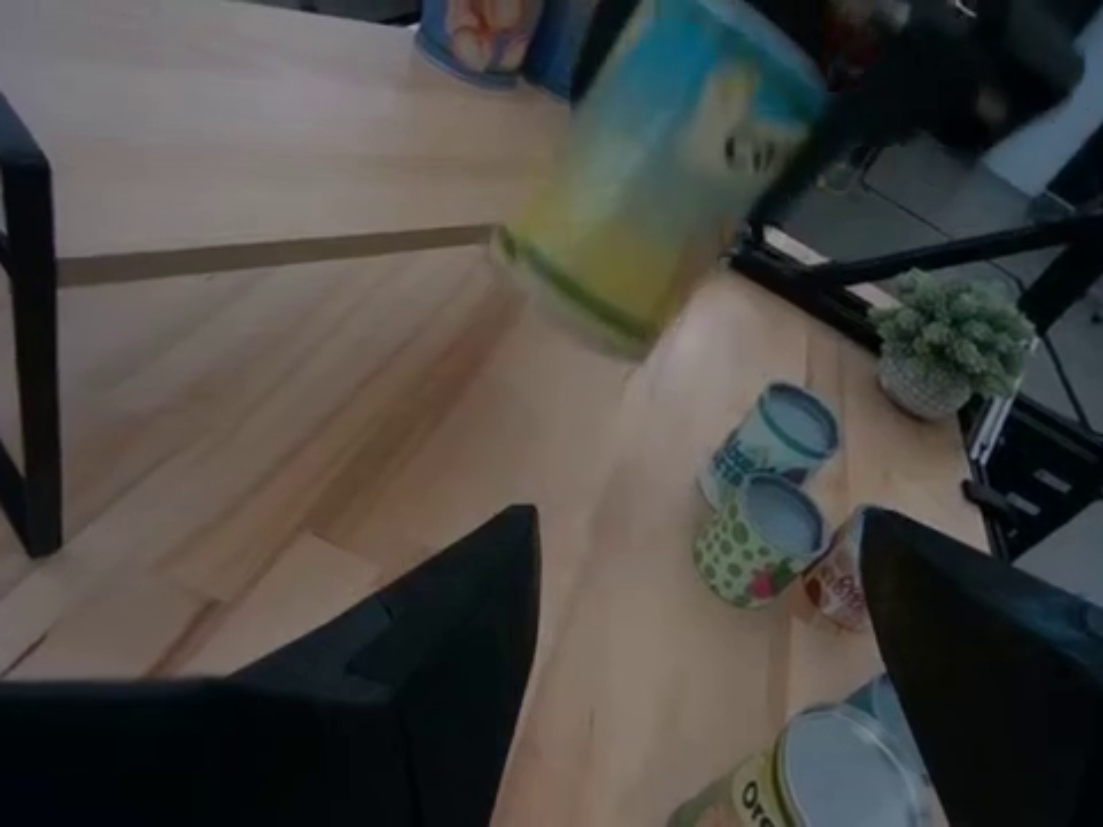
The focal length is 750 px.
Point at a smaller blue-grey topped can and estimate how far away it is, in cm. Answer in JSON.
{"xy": [784, 439], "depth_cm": 46.7}
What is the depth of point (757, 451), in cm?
47.7
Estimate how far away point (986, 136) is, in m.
0.25
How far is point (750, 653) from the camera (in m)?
0.44
